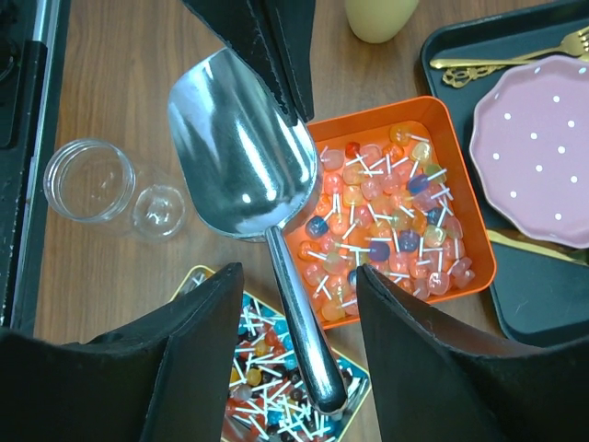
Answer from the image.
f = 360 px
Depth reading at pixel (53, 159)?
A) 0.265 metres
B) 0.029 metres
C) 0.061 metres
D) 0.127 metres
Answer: A
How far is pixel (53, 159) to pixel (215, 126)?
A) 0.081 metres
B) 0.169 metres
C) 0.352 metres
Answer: B
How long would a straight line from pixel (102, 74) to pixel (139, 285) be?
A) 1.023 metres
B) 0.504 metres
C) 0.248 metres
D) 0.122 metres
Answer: C
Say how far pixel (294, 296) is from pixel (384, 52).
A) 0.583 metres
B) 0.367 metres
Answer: B
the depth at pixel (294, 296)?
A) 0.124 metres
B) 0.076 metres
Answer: A
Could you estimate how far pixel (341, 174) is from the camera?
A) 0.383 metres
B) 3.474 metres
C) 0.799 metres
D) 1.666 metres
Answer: A
